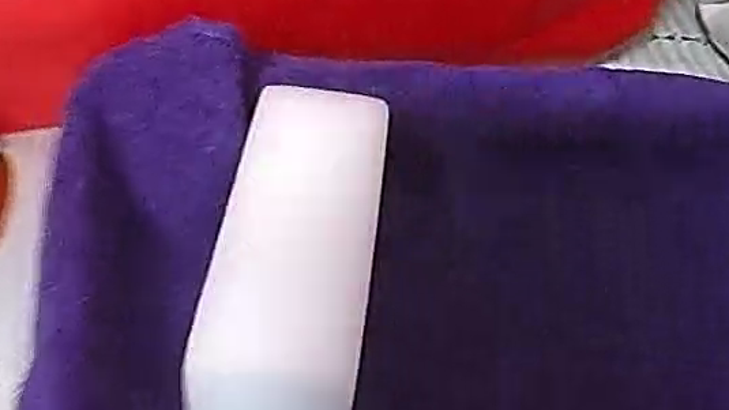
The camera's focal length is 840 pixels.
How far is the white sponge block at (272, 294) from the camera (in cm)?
14.9
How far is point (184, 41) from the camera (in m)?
0.192
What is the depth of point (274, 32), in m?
0.220
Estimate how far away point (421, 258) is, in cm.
21.8
